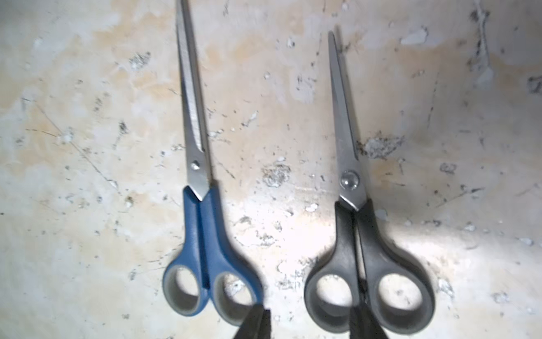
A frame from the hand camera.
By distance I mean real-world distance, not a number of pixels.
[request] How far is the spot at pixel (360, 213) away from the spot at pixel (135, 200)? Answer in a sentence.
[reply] The 3D distance between the spot at pixel (360, 213) and the spot at pixel (135, 200) comes to 13.9 centimeters.
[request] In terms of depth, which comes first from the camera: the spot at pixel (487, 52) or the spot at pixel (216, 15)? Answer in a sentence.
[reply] Looking at the spot at pixel (487, 52) and the spot at pixel (216, 15), what sits nearer the lens is the spot at pixel (487, 52).
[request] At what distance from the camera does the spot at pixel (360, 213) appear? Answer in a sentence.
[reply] From where the picture was taken, the spot at pixel (360, 213) is about 13.0 centimeters away.
